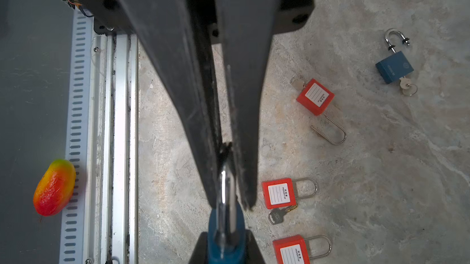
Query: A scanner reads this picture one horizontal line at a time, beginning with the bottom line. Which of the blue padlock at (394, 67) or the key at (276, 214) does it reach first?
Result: the key
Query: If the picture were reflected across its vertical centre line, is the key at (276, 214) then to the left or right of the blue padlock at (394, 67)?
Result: right
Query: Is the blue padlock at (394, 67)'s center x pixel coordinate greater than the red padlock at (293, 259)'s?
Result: yes
